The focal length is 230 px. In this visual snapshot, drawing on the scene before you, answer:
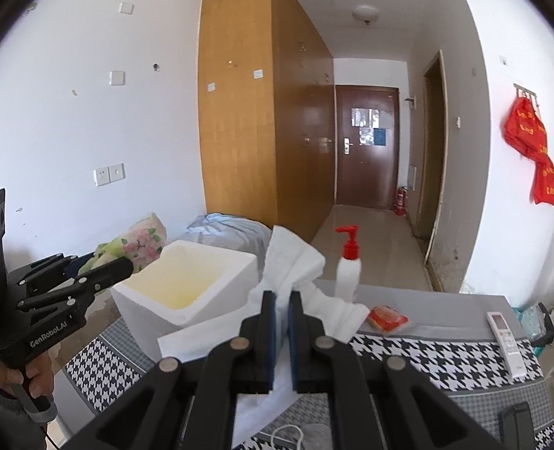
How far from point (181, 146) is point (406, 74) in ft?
11.341

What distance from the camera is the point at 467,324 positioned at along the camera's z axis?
32.8 cm

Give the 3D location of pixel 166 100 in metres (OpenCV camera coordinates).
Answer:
(-0.679, -0.776, 1.168)

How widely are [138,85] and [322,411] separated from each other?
4.940 ft

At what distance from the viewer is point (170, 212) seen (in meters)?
1.360

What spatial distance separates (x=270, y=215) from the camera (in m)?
1.519

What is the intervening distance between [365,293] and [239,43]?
1.571m

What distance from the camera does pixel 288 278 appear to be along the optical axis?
4.76 inches

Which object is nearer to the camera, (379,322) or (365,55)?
(379,322)

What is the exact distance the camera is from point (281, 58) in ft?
4.133

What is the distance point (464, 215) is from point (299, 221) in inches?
51.41

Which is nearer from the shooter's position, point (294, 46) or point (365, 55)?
point (294, 46)

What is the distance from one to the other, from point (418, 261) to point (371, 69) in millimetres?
2971

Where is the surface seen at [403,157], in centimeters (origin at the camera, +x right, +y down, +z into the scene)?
(196.2, -108.8, 313.9)

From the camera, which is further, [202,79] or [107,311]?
[202,79]

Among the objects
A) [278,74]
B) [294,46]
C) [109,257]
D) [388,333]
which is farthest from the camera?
[294,46]

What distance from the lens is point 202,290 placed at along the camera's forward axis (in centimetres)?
39.9

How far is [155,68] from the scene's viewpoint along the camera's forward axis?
1.012 metres

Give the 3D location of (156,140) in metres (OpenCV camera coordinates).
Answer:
(-0.707, -0.507, 1.174)

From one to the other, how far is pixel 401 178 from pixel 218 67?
10.191 ft

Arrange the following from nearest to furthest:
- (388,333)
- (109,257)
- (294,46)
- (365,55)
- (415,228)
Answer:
(109,257) → (388,333) → (294,46) → (415,228) → (365,55)

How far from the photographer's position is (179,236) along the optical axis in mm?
1422

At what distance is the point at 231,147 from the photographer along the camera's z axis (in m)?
1.452
